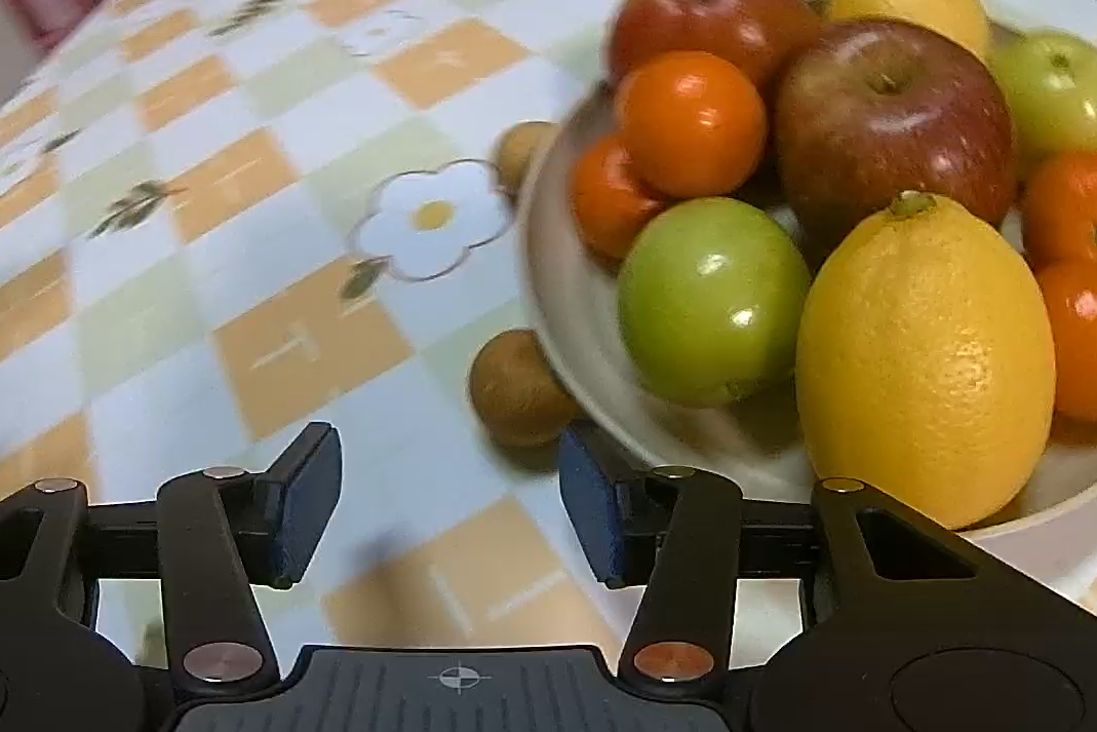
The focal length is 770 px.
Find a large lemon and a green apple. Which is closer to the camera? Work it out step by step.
Large lemon: pixel (927, 353), depth ≈ 10.7 cm
Green apple: pixel (710, 287), depth ≈ 15.0 cm
Compare the depths: 10.7 < 15.0
Closer to the camera: large lemon
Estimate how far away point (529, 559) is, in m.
0.166
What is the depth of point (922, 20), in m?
0.176
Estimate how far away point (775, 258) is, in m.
0.149
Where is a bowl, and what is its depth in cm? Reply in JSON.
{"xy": [750, 440], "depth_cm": 16.2}
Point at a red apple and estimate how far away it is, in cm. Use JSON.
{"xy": [887, 107], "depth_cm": 14.3}
